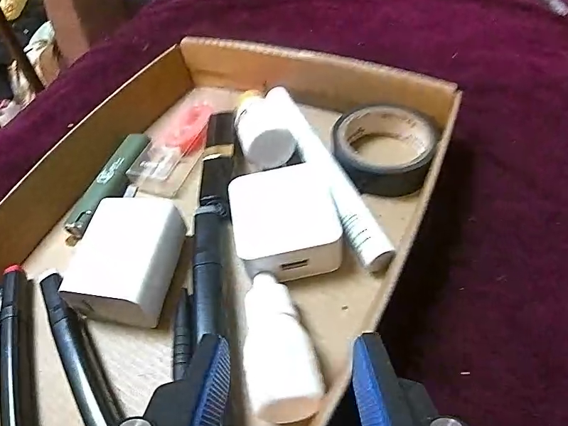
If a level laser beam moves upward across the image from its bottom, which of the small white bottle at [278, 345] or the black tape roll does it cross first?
the small white bottle
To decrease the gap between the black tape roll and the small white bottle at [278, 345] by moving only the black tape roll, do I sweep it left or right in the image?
left
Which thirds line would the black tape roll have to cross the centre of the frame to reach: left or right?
left
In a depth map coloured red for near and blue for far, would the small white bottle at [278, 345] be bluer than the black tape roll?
no
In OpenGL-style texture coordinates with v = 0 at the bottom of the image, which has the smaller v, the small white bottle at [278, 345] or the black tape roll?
the small white bottle
